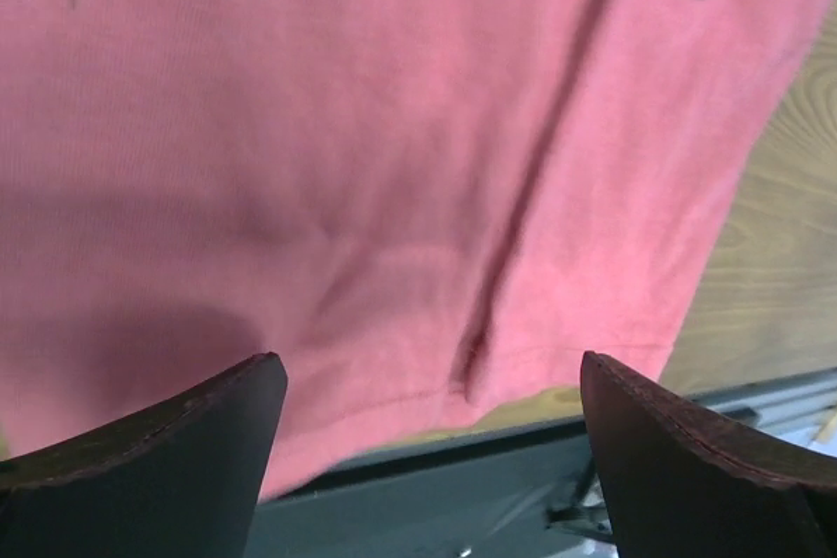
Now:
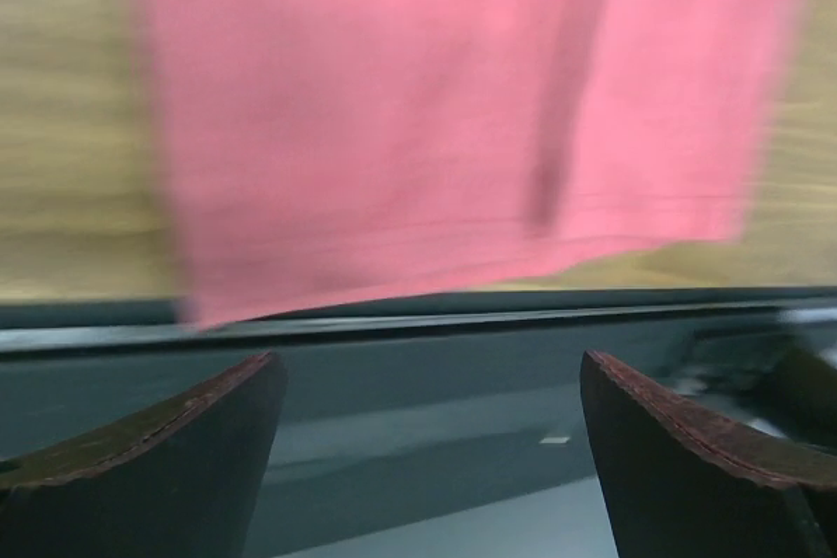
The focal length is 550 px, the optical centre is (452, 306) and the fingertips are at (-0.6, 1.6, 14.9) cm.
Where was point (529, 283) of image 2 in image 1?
[444, 433]
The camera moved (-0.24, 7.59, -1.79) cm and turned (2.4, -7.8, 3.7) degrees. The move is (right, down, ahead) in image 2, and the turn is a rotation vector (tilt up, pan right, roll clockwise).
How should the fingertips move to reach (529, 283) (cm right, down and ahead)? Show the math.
Same point in image 1: (444, 433)
Lens distortion: small
Corrected for the turn = (444, 433) rotated by (-2.4, 7.8, -3.7) degrees = (529, 457)
Disparity in y = 457 - 283 = 174 px
Pixels from centre = 457 - 306 = 151 px
Depth = (focal length · move down - pixels from centre · move ahead) / disparity = (550 · 7.59 - 151 · (-1.79)) / 174 = (4174.5 - (-270.29)) / 174 = 4444.79 / 174 = 25.5 cm
Right of the camera = (x - centre x) · depth / focal length = (529 - 452) · 25.5 / 550 = 3.6 cm
Down from the camera = (y - centre y) · depth / focal length = (283 - 306) · 25.5 / 550 = -1.1 cm
From the fingertips = (right, down, depth) - fingertips = (3.6, -1.1, 25.5) - (-0.6, 1.6, 14.9) = (4.2, -2.7, 10.6) cm
Between the fingers? no
